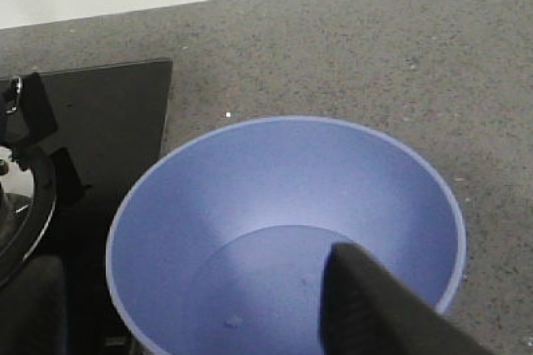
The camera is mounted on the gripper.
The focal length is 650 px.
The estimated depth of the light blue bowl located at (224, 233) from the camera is 36 cm.
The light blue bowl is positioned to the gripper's right.
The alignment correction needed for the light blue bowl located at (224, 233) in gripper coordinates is 2 cm right and 11 cm down.
